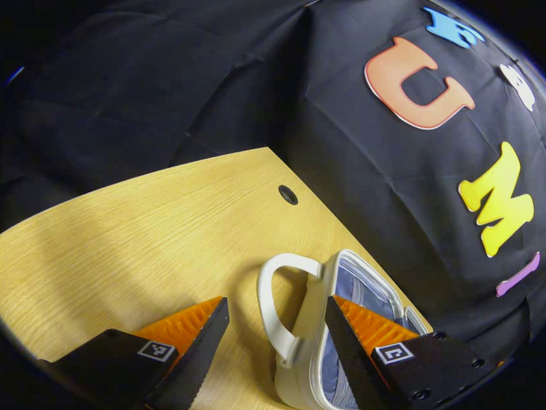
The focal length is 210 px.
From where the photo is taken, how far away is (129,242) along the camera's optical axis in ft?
0.453

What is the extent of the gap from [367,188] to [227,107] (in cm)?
45.9

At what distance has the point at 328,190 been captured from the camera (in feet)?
1.774

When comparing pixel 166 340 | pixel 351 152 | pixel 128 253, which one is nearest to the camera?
pixel 166 340

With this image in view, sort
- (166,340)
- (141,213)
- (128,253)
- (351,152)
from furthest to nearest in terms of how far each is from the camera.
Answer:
1. (351,152)
2. (141,213)
3. (128,253)
4. (166,340)

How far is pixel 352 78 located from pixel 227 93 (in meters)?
0.337

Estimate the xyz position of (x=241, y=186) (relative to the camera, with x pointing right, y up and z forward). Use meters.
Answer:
(-0.049, 0.034, 0.325)

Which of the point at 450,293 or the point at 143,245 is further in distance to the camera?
the point at 450,293

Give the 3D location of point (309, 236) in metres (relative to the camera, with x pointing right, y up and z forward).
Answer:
(0.066, -0.064, 0.368)

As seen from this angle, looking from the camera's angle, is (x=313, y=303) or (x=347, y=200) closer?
(x=313, y=303)

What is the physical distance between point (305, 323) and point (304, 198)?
34.9 centimetres

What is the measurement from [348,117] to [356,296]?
45.0cm

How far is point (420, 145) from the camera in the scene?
16.39 inches

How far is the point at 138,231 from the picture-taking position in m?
0.151

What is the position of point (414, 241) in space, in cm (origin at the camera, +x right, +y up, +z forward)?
(40.8, -11.6, 49.8)

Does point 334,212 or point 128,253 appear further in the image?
point 334,212

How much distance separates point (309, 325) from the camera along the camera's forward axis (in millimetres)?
151

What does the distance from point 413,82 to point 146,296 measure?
2.223ft

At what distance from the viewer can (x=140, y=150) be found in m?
0.506

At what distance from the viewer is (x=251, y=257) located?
0.752 feet

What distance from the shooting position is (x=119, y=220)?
142mm

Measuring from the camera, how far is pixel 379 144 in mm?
453

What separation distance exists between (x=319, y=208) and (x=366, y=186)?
142mm
